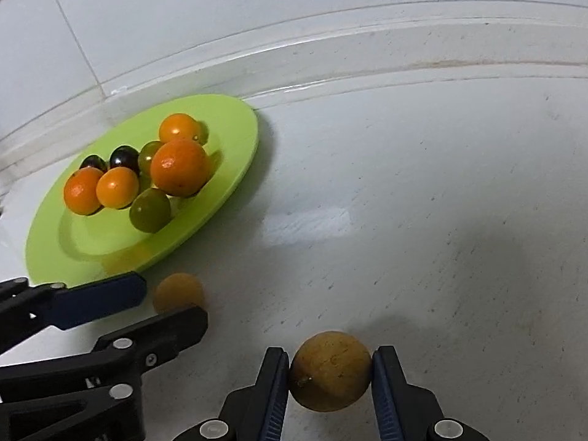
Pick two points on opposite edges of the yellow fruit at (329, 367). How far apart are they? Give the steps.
Actual size ≈ 2.4 cm
Edges: (329, 331), (329, 411)
Apparent size = 411 - 331 = 80 px
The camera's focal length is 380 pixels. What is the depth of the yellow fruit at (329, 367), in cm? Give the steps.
Depth = focal length × actual size / apparent size = 380 × 2.4 / 80 = 11.4 cm
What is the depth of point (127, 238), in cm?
23.4
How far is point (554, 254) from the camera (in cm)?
17.2
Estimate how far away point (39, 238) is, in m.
0.245
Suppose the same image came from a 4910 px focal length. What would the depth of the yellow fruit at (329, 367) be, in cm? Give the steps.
Depth = focal length × actual size / apparent size = 4910 × 2.4 / 80 = 147.3 cm
